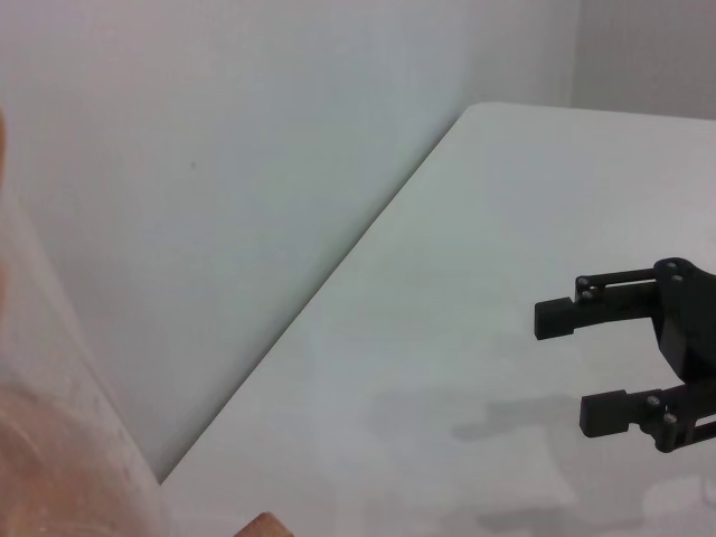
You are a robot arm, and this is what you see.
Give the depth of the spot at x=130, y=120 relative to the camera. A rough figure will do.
35 cm
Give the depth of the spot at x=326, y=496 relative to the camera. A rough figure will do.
39 cm
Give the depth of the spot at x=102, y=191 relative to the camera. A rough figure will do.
35 cm
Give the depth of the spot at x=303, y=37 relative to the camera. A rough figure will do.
47 cm
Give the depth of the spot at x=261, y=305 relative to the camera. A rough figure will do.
49 cm
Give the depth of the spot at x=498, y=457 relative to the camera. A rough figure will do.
39 cm
